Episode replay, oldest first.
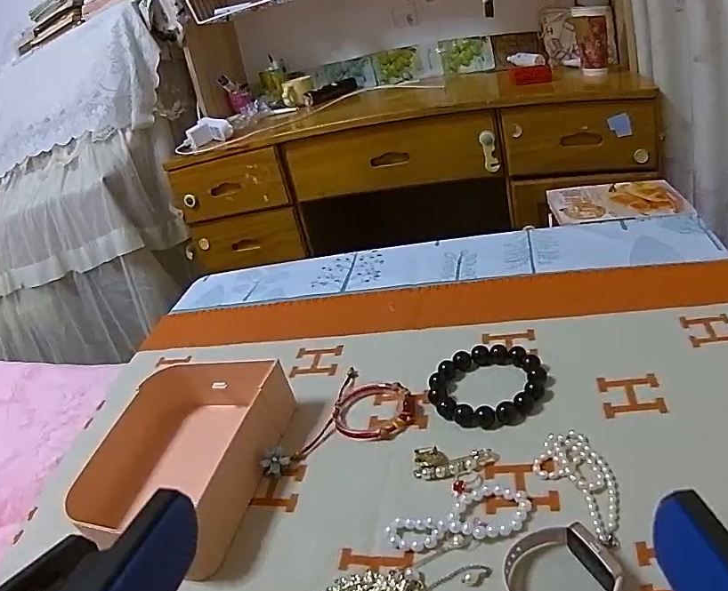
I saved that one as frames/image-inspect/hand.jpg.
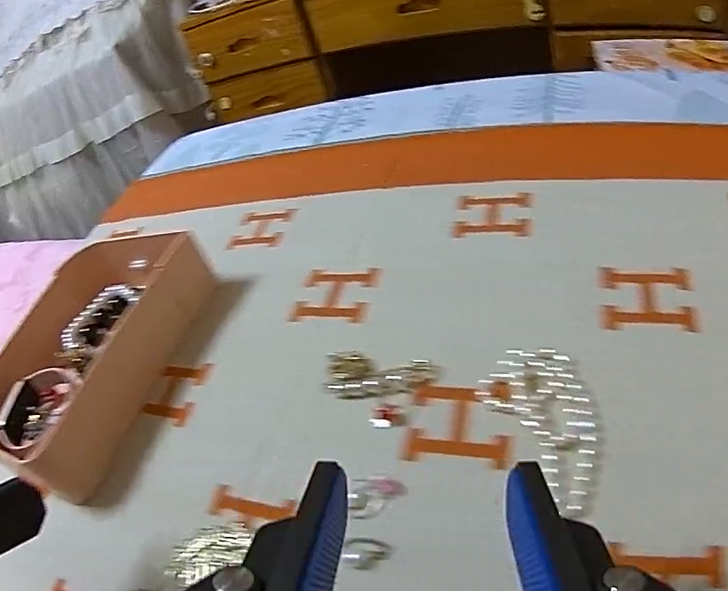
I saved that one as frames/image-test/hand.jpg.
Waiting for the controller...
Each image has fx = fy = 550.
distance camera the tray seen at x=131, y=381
Roughly 29 cm.
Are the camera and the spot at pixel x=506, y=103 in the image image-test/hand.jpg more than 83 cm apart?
No.
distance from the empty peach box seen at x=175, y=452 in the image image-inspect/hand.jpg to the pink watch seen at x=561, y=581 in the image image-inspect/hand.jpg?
Roughly 32 cm.
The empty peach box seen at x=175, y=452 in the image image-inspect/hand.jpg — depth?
Roughly 43 cm.
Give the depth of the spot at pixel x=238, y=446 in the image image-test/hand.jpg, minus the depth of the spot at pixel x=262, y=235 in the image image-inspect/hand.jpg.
-110 cm.
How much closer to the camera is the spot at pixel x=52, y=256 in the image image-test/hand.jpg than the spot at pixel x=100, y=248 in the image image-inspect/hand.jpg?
53 cm.
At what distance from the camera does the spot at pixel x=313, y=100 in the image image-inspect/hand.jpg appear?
Roughly 151 cm.
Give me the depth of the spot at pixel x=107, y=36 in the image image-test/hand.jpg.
Roughly 117 cm.
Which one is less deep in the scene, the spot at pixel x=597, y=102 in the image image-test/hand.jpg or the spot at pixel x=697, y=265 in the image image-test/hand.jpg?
The spot at pixel x=697, y=265 in the image image-test/hand.jpg.
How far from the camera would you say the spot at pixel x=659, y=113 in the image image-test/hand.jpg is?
Roughly 37 cm.
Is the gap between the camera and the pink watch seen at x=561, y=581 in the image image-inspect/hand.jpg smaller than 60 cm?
Yes.
